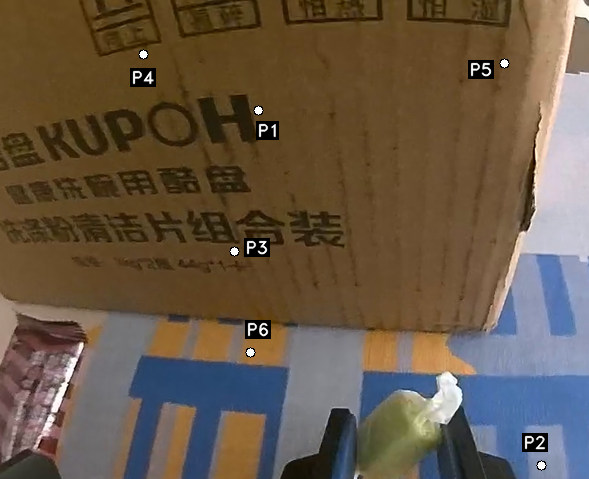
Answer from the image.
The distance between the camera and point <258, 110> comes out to 0.090 m.
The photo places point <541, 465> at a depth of 0.107 m.
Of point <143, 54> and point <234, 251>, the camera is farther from point <234, 251>.
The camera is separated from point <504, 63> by 0.069 m.
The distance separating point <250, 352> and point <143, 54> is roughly 0.107 m.
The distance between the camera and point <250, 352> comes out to 0.157 m.
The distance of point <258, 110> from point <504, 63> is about 0.048 m.
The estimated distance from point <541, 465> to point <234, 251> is 0.111 m.
